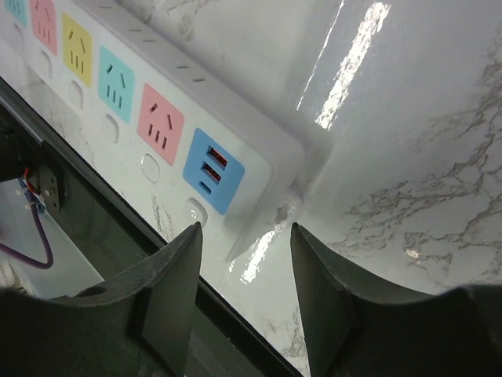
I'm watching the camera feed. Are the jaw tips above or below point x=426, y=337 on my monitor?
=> above
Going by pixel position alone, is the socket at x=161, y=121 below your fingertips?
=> nope
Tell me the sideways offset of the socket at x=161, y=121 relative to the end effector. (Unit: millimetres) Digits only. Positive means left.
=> +45
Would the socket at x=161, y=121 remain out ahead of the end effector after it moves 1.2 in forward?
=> yep
